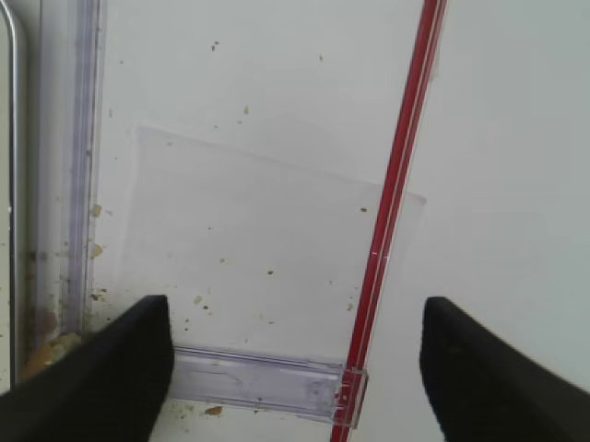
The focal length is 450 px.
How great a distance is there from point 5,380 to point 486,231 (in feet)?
0.96

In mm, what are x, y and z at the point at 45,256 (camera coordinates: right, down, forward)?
(-138, 27, 249)

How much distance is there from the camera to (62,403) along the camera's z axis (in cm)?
7.0

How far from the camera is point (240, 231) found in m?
0.25

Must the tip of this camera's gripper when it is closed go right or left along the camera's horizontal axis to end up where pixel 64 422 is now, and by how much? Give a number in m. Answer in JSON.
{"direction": "left", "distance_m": 0.035}

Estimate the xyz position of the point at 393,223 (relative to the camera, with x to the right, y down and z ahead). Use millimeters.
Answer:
(53, 9, 249)

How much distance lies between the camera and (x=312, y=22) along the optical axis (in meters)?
0.22

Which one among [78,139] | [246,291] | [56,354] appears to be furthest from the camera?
[246,291]

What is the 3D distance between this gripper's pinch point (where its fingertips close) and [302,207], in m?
0.13

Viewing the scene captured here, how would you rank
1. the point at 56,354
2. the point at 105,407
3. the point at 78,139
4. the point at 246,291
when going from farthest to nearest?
the point at 246,291 > the point at 78,139 > the point at 56,354 > the point at 105,407

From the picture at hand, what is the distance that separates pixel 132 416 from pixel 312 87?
17.5 centimetres

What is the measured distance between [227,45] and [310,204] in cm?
9.2

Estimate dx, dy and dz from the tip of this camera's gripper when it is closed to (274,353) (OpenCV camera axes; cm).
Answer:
(-1.4, 5.4, 14.8)

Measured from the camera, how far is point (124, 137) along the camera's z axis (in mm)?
233

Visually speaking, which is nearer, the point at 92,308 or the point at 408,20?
the point at 408,20

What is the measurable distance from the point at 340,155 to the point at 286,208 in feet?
0.14

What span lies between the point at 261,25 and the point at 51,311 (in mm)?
195

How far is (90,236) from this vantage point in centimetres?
24.7

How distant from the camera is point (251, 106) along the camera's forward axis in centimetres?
23.1

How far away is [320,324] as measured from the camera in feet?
0.86

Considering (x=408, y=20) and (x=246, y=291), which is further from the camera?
(x=246, y=291)

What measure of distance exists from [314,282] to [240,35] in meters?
0.14

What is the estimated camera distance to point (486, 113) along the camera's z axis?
234 mm

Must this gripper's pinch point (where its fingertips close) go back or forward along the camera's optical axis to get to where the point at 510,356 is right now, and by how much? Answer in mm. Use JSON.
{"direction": "back", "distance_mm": 33}

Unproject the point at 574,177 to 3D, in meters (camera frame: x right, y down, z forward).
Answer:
(0.149, -0.016, 0.244)

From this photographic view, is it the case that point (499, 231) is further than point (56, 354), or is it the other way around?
point (499, 231)

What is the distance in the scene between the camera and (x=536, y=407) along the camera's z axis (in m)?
0.07
